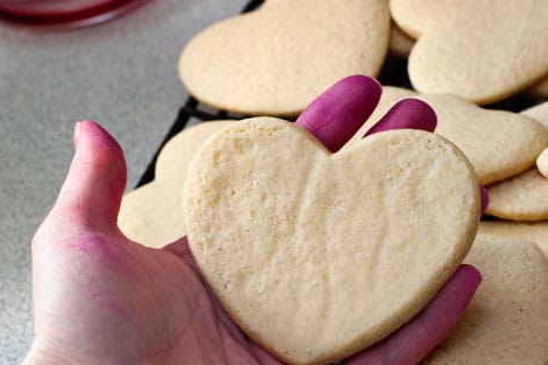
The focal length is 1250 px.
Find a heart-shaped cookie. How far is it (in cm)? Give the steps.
Location: (327, 232)
Opposite edges: (188, 237), (475, 228)
Apparent size = √((475 - 188)² + (237 - 228)²) = 287 px
Physical size ≈ 9.0 cm
Depth = focal length · physical size / apparent size = 1250 · 9.0 / 287 = 39.2 cm
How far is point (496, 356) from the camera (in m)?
0.402
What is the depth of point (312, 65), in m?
0.531
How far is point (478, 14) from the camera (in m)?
0.532
